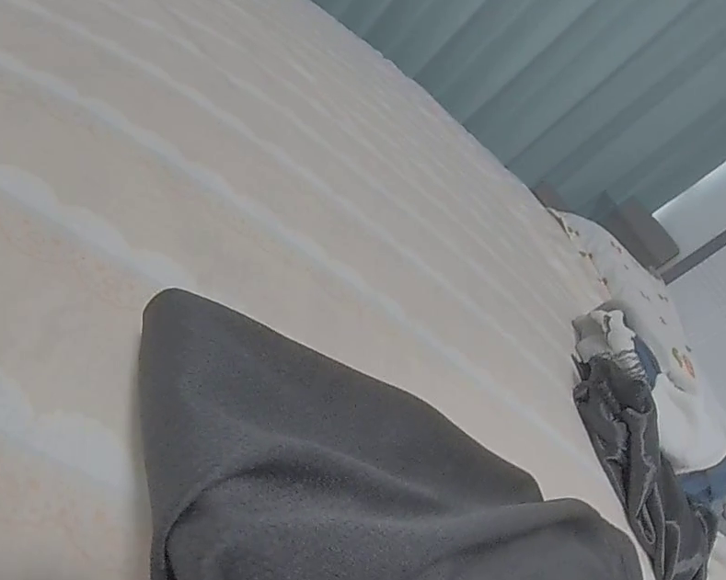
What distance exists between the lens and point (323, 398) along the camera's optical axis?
0.15 meters

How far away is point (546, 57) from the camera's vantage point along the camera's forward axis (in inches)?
56.64

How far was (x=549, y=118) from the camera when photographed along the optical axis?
156.5 centimetres

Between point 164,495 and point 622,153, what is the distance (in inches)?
74.18

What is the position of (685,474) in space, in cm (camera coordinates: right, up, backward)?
(35.4, -16.9, -45.1)

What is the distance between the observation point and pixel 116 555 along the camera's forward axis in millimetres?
86

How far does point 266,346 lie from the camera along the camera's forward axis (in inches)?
5.77

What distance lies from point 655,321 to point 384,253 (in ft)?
2.94

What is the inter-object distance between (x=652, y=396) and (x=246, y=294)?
1.359 feet

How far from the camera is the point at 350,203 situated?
1.056 ft

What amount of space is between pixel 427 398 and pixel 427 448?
57 millimetres

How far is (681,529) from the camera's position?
0.38 meters

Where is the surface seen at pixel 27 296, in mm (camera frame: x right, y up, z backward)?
(-92, 3, -114)

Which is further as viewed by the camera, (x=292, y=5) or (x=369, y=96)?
(x=292, y=5)

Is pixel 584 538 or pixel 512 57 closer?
pixel 584 538

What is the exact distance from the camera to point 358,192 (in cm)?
34.6

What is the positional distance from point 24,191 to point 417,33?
1.48 metres

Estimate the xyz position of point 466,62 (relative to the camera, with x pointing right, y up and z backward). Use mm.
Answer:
(323, 686, -1454)

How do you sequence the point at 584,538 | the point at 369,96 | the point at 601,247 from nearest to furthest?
the point at 584,538 < the point at 369,96 < the point at 601,247

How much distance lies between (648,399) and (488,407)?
242 millimetres

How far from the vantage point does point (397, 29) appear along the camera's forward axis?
1397mm

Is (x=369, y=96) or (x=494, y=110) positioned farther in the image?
(x=494, y=110)

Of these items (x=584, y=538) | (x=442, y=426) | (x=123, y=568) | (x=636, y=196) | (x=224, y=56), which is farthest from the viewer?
(x=636, y=196)
